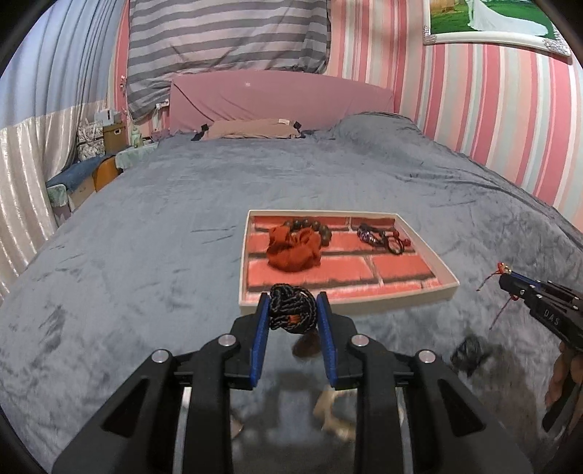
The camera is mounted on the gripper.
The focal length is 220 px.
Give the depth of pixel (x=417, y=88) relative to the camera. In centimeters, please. roughly 137.6 centimeters
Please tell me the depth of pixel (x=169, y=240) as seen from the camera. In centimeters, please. roughly 38.4 centimeters
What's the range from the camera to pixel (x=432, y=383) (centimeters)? roughly 4.7 centimeters
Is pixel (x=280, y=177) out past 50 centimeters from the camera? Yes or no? yes
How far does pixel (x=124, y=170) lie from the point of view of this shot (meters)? roughly 1.377 meters
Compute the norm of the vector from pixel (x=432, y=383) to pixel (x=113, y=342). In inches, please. roughly 12.5 inches
